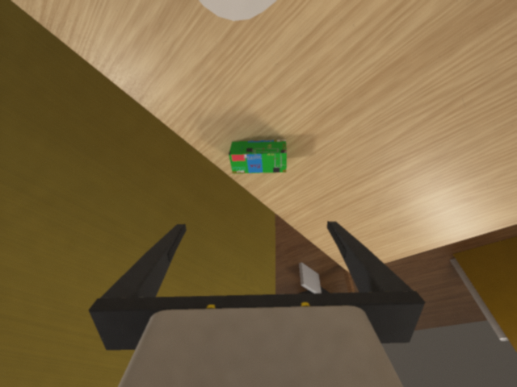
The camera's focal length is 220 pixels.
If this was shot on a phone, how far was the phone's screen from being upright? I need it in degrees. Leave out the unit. 46
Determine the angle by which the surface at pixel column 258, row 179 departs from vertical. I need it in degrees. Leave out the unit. 90
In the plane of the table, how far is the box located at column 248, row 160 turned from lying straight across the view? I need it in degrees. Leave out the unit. 4
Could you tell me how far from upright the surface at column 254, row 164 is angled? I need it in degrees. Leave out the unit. 90
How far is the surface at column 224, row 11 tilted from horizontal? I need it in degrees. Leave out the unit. 0
